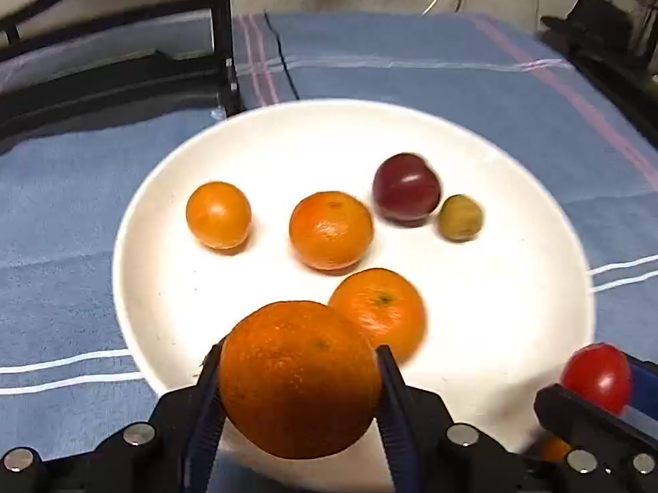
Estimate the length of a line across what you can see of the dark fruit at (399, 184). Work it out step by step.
Real span ≈ 3.9 cm
Endpoints: (383, 163), (426, 217)
Span in pixels = √((426 − 383)² + (217 − 163)²) = 69 px
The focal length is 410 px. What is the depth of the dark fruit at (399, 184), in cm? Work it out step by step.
Depth = focal length × real span / span in pixels = 410 × 3.9 / 69 = 23.2 cm
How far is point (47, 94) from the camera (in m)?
0.273
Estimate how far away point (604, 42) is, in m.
0.751
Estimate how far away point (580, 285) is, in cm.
18.4
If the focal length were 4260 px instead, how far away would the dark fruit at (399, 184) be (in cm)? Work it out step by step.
Depth = focal length × real span / span in pixels = 4260 × 3.9 / 69 = 240.8 cm
